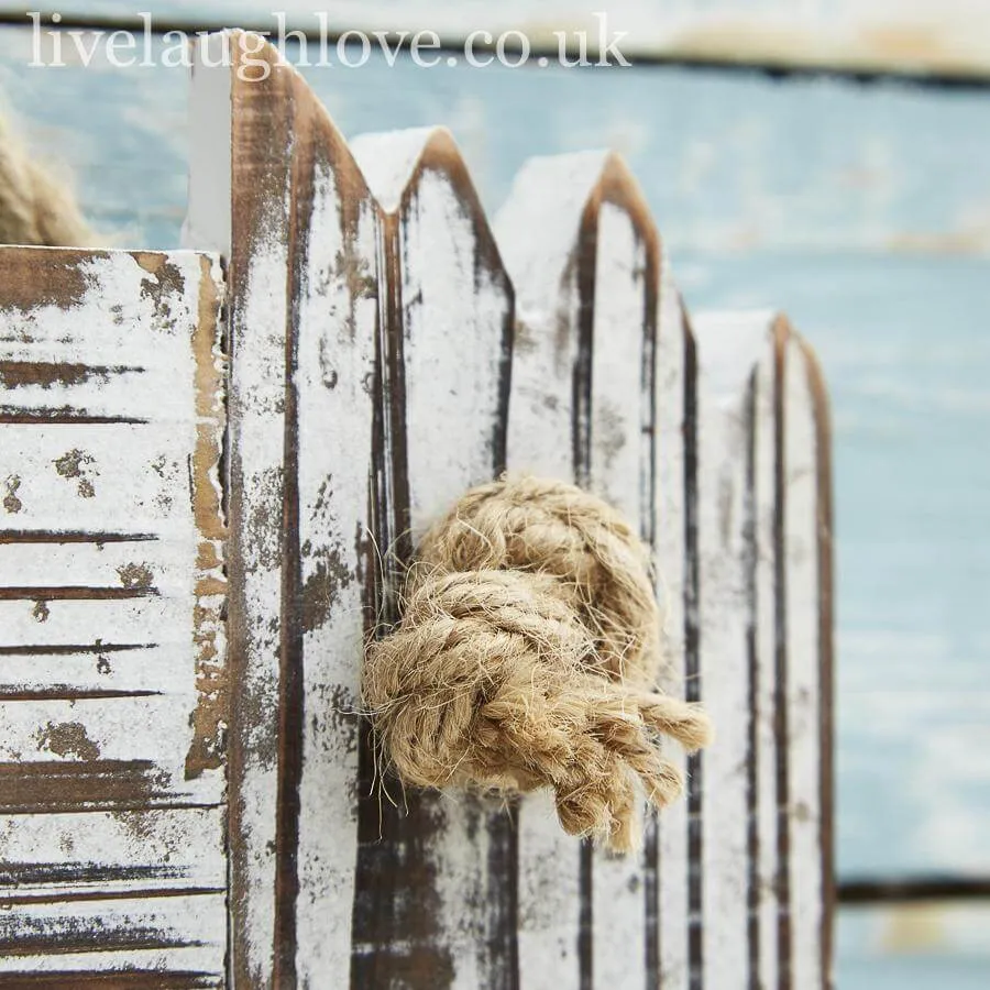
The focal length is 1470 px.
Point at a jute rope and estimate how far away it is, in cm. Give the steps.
Location: (530, 661)
Opposite edges: (464, 496), (616, 849)
Span in pixels = √((616 − 464)² + (849 − 496)²) = 384 px
Actual span ≈ 4.2 cm
Distance from the camera = focal length × actual span / span in pixels = 1470 × 4.2 / 384 = 16.1 cm
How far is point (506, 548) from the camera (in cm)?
16.7
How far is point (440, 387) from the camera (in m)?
0.177
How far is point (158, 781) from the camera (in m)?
0.165
